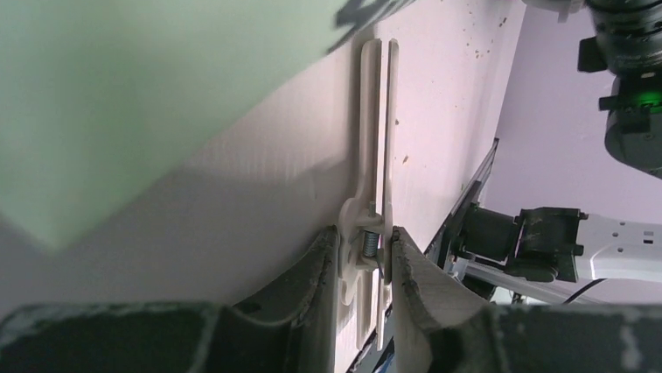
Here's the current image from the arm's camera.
| tool tip to the white clip at (364, 227) | 0.4 centimetres |
